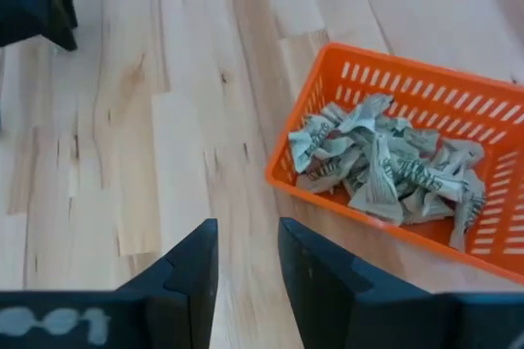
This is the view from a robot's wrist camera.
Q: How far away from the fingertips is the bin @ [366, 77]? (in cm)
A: 17.5 cm
